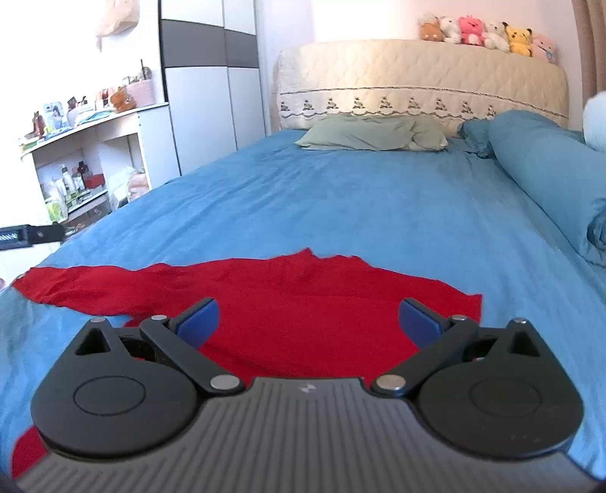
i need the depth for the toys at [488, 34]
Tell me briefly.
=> In camera coordinates, the toys at [488, 34] has a depth of 38.6 inches.
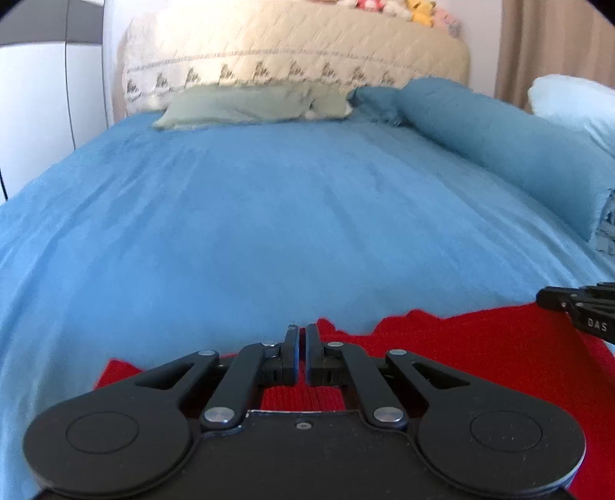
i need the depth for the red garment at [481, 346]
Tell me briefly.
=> In camera coordinates, the red garment at [481, 346] has a depth of 7.3 inches.
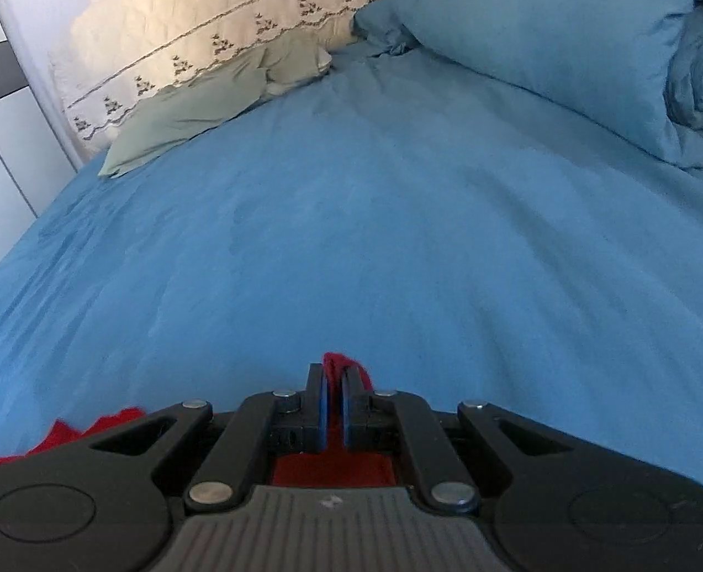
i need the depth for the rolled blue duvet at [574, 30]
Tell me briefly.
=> In camera coordinates, the rolled blue duvet at [574, 30] has a depth of 9.3 inches.
